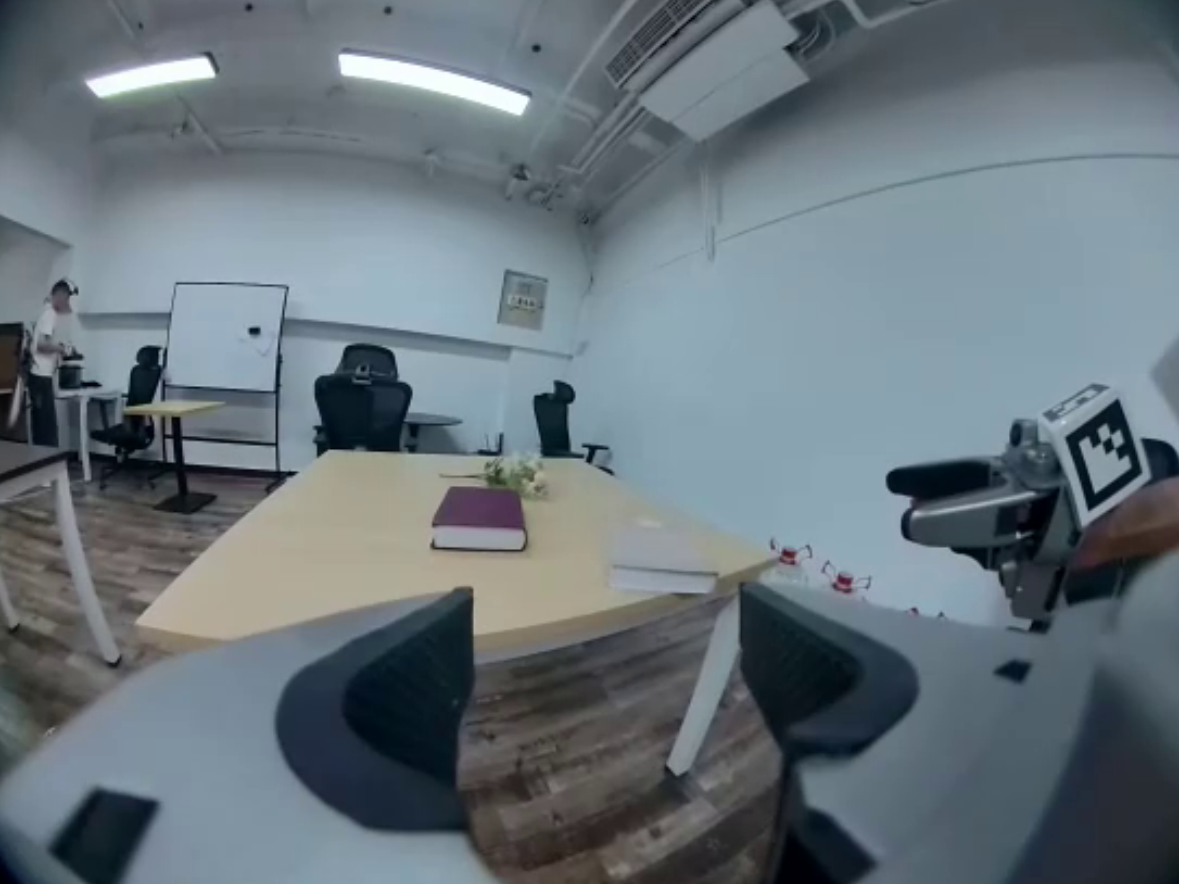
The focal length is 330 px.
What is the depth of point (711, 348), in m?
1.901
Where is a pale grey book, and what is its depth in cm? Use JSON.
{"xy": [661, 561], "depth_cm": 47.7}
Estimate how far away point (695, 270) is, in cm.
202.8
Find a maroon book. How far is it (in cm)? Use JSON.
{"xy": [478, 520], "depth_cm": 52.9}
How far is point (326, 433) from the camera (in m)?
1.413
